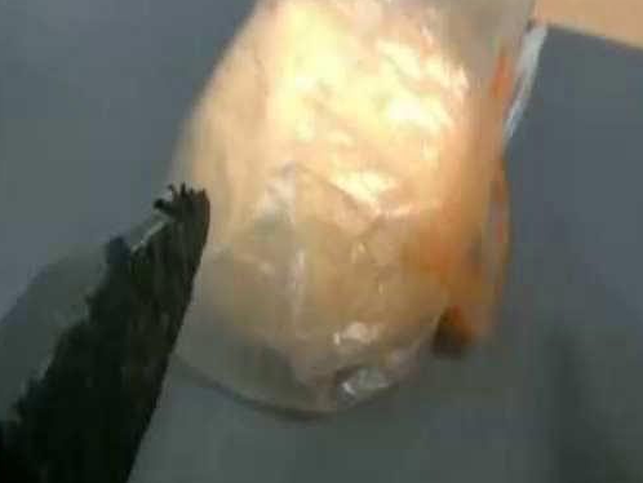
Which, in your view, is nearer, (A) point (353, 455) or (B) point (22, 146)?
(A) point (353, 455)

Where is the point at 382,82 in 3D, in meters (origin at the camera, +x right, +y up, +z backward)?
(0.013, 0.026, -0.133)

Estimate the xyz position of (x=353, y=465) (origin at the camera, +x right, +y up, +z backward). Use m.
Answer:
(0.008, -0.039, -0.148)

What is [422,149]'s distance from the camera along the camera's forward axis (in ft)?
0.432

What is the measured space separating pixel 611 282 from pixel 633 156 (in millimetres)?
48

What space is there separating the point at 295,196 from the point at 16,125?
0.423 feet

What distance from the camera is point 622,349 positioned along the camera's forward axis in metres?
0.159

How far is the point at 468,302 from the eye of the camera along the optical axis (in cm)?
14.7

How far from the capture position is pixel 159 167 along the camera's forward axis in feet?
0.679

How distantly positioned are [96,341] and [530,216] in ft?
0.445

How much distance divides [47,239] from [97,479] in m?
0.115

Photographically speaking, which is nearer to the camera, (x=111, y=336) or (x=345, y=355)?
(x=111, y=336)

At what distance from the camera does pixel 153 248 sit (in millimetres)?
108

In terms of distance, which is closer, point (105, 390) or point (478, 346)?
point (105, 390)

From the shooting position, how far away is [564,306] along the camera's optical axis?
168mm

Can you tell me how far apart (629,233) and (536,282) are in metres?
0.036

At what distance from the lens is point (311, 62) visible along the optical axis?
0.136 m

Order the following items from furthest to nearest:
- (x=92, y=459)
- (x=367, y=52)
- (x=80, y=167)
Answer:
(x=80, y=167)
(x=367, y=52)
(x=92, y=459)

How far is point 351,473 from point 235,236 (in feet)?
0.158

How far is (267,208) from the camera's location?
13.9cm

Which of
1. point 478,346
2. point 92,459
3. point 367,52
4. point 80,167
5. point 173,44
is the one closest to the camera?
point 92,459

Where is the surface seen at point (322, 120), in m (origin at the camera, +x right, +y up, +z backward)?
(0.000, 0.019, -0.134)

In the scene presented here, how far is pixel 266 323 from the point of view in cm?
14.3
